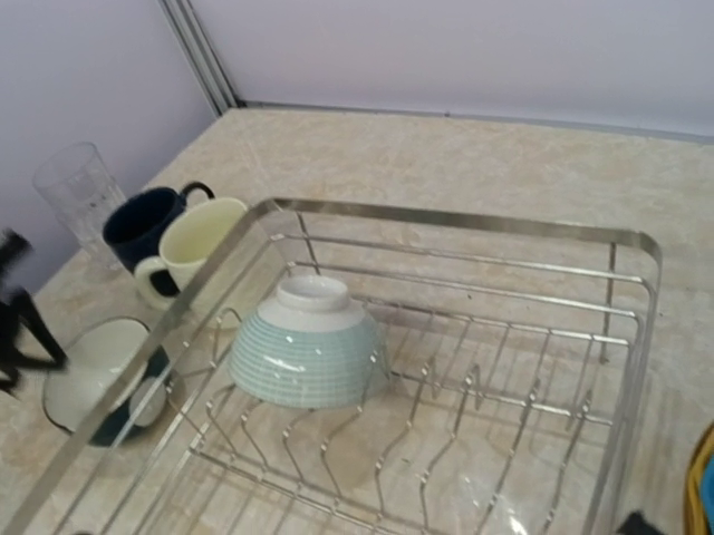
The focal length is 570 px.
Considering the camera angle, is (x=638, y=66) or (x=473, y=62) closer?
(x=638, y=66)

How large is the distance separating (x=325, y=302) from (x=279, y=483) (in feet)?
0.479

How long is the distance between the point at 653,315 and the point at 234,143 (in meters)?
0.648

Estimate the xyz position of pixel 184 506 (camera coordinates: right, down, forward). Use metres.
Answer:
(-0.126, 0.181, 0.403)

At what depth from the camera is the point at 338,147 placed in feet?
2.279

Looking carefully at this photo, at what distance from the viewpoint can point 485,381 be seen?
1.323 feet

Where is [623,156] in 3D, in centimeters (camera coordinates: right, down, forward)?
(26.9, -11.0, 52.5)

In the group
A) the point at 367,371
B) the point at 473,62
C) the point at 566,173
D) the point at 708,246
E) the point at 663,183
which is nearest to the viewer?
the point at 367,371

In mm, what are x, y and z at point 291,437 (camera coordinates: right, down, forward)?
(-45, 129, 420)

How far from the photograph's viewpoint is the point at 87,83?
744mm

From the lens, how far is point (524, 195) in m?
0.529

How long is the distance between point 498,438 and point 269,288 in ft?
0.856

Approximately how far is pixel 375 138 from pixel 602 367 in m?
0.409

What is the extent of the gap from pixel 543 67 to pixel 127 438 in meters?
0.563

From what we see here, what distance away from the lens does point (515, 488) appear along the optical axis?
340mm

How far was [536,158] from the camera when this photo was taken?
1.848 ft

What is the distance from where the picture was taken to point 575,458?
1.118 ft

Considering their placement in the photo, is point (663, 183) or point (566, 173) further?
point (566, 173)

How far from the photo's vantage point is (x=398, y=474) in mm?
373

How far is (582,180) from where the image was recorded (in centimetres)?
52.1

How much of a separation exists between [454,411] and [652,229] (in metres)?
0.236

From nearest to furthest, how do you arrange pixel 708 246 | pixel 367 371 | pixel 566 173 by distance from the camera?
pixel 367 371 < pixel 708 246 < pixel 566 173

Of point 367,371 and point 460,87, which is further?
point 460,87
